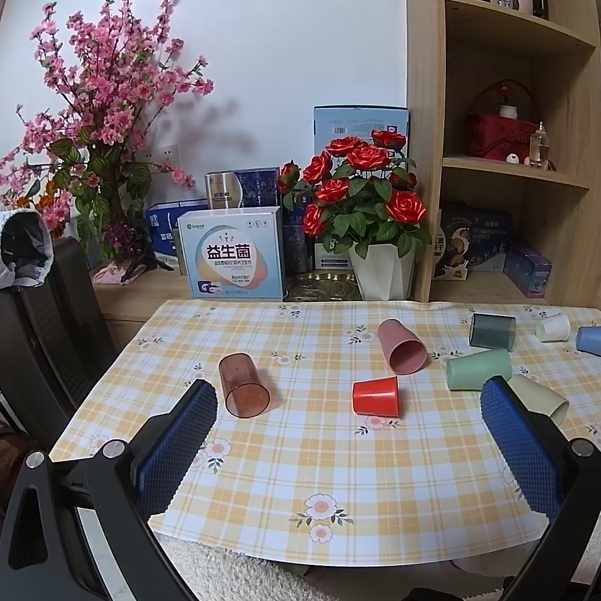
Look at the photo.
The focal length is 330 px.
Compared with the boxed product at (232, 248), is the green cup at (468, 373) further right or left in the photo? -> Right.
Which is it for the green cup at (468, 373) to reach the boxed product: farther from the camera, or closer to it? -> Farther.
Compared with 3 cm, is the red cup at (376, 397) narrower? -> No.
Seen from the wrist camera, is moving the green cup at (468, 373) toward the red cup at (376, 397) a move to the right or to the left? -> Left.
Which way in the image, up or down, should the robot move the boxed product to put it at the green cup at (468, 373)? -> Down.
in the frame, does the boxed product sit left or right of the white cup at (554, 327)? -> Left.
